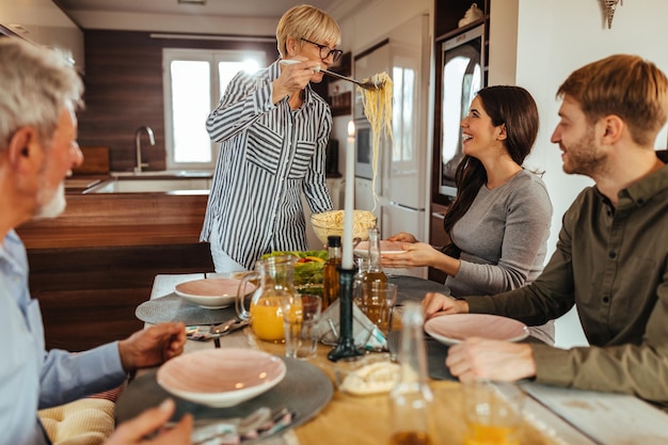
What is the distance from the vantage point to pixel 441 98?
162 inches

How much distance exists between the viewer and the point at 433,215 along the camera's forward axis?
4.25m

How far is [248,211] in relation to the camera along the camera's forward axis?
246 cm

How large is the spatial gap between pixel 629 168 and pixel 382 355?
2.34 ft

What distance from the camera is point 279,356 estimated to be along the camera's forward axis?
3.96 ft

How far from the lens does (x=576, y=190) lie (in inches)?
124

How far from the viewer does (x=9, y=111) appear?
0.94 meters

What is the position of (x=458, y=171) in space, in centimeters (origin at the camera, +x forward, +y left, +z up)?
(245, -50, 20)

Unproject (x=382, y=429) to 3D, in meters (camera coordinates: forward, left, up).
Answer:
(0.96, -0.08, -0.33)

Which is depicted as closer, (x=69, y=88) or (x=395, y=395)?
(x=395, y=395)

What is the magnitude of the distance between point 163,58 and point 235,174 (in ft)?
17.4

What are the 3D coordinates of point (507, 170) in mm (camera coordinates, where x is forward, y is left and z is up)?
(2223, -628, 189)

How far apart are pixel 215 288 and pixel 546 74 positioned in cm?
215

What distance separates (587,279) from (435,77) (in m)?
2.81

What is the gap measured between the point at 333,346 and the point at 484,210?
40.6 inches

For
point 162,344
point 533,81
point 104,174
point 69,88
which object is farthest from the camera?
point 104,174

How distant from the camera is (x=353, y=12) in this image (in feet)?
20.1

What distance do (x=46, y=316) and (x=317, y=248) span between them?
2.94m

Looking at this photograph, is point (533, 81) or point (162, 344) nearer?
point (162, 344)

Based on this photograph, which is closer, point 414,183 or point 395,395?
point 395,395

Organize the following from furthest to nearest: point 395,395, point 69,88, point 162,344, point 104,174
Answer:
1. point 104,174
2. point 162,344
3. point 69,88
4. point 395,395

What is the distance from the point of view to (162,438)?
2.77 feet

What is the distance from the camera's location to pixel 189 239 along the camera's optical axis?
3.45 m
